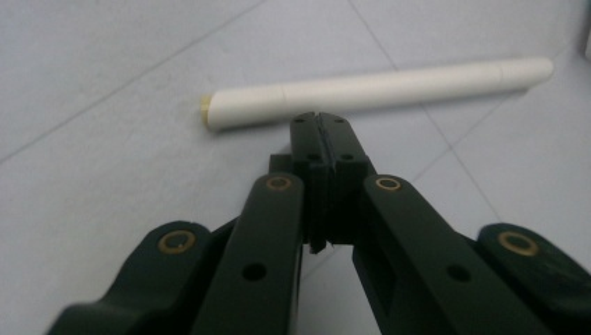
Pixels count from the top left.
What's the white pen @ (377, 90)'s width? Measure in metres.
0.013 m
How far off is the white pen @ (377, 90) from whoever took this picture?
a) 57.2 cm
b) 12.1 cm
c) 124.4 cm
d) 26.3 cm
b
